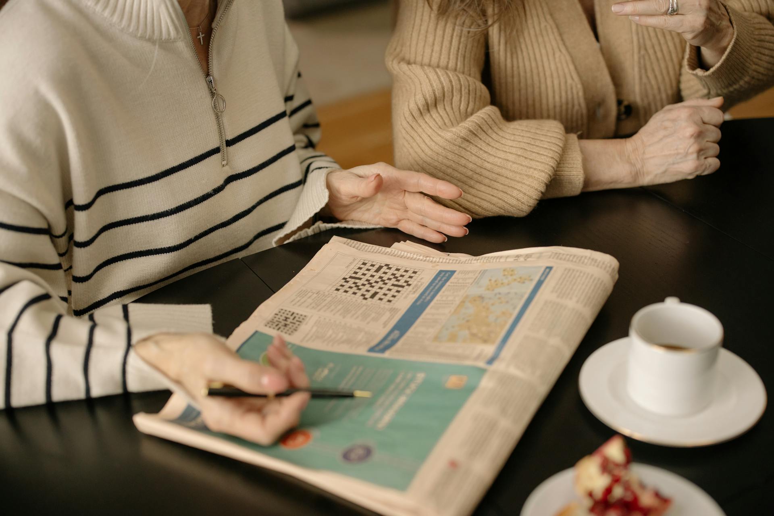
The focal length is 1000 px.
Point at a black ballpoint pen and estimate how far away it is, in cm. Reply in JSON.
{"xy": [314, 393], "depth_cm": 79.9}
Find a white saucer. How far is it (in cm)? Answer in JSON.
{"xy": [673, 429], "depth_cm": 74.7}
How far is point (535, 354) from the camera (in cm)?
81.1
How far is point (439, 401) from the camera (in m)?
0.781
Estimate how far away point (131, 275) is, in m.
1.079
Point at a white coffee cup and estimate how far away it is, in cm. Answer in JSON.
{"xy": [673, 357], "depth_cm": 73.2}
